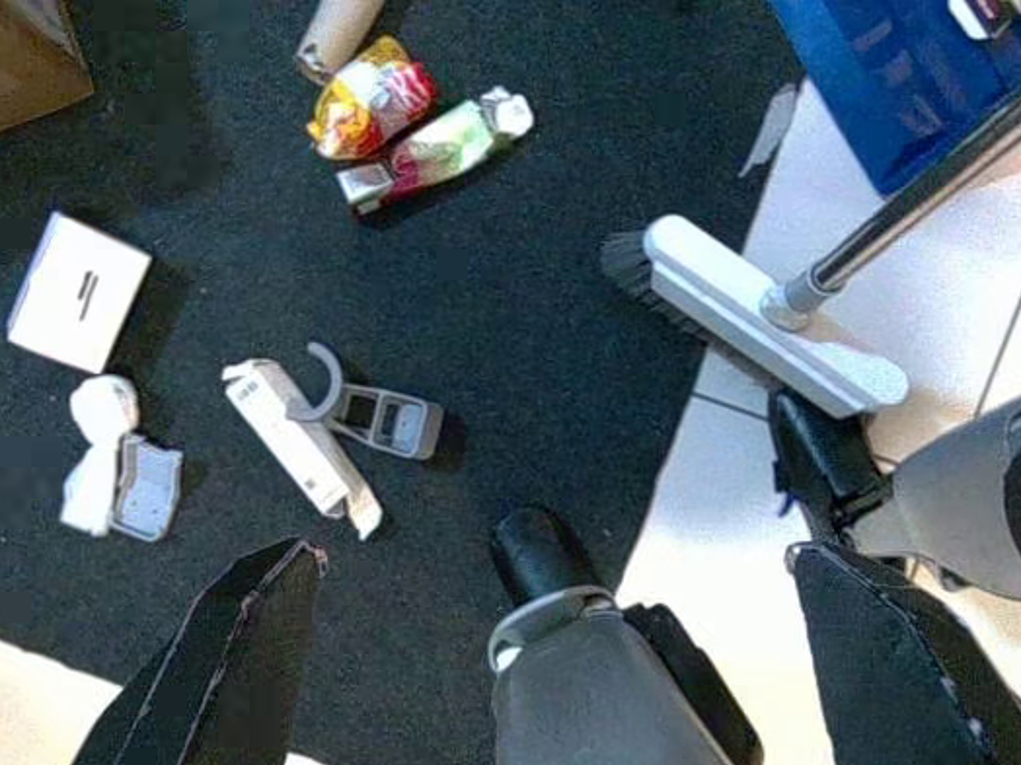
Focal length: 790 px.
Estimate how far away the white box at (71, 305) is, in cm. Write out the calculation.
Actual span ≈ 10.4 cm
Endpoints: (47, 360), (103, 233)
Span in pixels = √((103 − 47)² + (360 − 233)²) = 139 px
Depth = focal length × actual span ÷ span in pixels = 790 × 10.4 ÷ 139 = 59.1 cm
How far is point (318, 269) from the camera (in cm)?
63.7
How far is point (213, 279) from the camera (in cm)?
64.0
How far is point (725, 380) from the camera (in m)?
0.644
